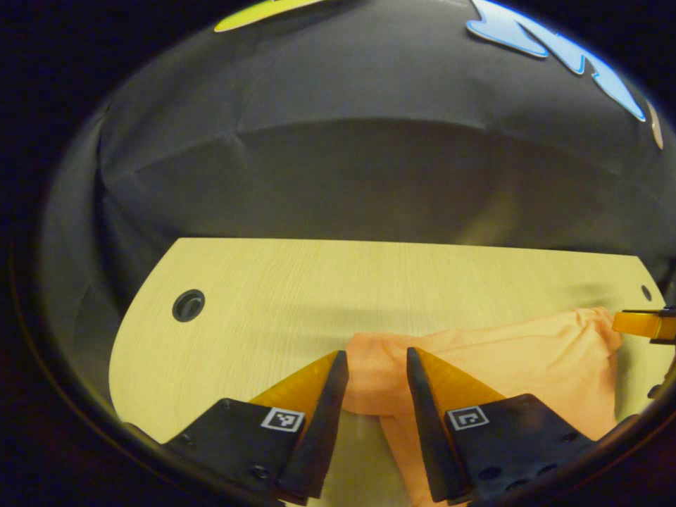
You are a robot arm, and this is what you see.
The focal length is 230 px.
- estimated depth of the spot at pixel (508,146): 21 centimeters.
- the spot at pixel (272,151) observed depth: 30 centimeters.
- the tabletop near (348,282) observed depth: 28 centimeters.
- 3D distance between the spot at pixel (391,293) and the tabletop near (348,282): 6 centimeters.
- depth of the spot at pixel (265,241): 37 centimeters.
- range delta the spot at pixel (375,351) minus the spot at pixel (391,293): -6 centimeters.
